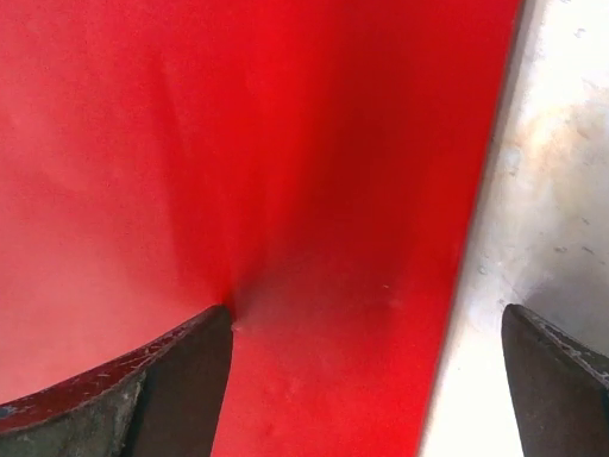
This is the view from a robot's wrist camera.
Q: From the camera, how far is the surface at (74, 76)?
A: About 0.124m
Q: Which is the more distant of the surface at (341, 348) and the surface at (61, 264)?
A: The surface at (341, 348)
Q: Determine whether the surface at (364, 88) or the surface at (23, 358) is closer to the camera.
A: The surface at (364, 88)
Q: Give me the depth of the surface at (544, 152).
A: About 0.126m
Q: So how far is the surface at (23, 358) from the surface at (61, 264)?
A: About 0.034m
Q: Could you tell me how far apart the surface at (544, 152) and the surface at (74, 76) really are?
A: About 0.113m
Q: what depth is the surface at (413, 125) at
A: About 0.134m
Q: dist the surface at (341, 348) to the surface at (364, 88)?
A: About 0.083m
